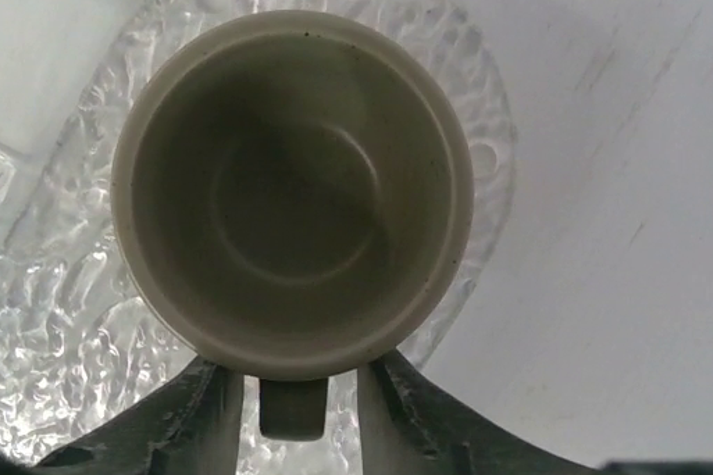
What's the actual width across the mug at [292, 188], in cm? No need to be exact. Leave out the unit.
6
